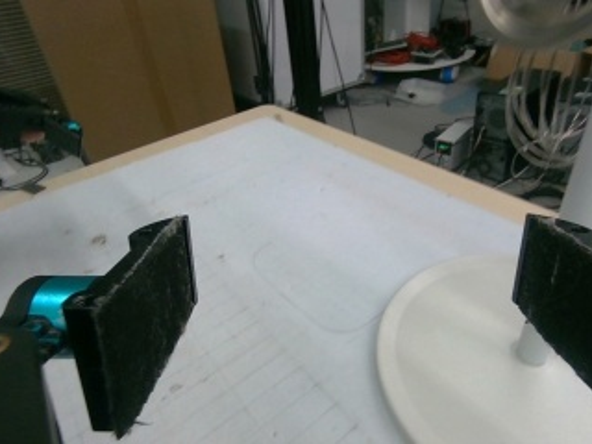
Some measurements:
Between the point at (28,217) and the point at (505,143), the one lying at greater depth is the point at (505,143).
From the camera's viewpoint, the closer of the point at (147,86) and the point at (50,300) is the point at (50,300).
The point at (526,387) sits 0.241 meters from the camera.
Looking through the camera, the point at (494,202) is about 0.434 meters away.
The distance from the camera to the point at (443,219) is 0.412 meters.
